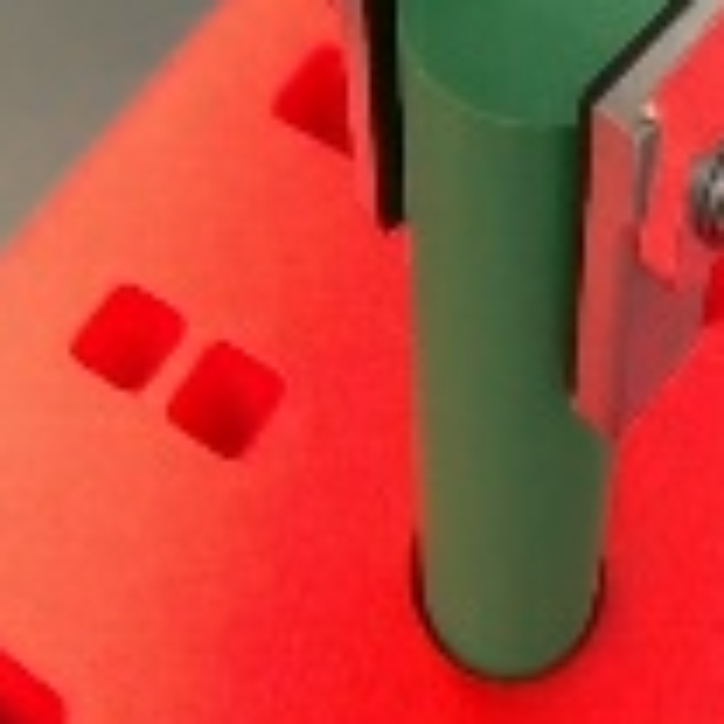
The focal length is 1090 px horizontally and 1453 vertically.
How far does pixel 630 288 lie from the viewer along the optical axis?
0.385 ft

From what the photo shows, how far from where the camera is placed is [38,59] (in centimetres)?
35.5

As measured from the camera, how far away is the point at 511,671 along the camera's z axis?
180 millimetres

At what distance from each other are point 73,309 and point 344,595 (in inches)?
3.06

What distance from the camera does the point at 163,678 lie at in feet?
0.614

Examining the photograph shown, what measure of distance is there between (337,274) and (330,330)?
0.039ft

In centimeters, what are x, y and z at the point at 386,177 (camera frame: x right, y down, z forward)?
(0.4, -1.8, 14.6)

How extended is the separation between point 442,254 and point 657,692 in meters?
0.083

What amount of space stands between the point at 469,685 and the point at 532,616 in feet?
0.064

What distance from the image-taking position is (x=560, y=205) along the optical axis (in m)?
0.121

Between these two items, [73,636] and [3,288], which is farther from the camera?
[3,288]

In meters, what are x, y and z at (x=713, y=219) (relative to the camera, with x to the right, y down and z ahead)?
(0.035, -0.011, 0.107)

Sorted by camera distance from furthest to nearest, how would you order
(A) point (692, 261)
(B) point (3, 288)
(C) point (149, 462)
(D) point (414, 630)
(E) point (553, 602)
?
(B) point (3, 288), (C) point (149, 462), (D) point (414, 630), (E) point (553, 602), (A) point (692, 261)

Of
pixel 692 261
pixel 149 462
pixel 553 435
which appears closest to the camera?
pixel 692 261

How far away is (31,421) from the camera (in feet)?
0.712

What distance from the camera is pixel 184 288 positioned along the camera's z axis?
232mm

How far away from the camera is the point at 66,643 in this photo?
192 mm

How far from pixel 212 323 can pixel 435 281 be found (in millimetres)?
100

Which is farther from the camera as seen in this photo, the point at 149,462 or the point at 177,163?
the point at 177,163

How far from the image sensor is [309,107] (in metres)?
0.271

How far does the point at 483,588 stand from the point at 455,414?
0.030 metres

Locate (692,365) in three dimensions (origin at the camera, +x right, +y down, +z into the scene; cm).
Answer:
(6.7, 0.1, 21.6)

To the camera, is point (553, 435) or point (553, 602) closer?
point (553, 435)
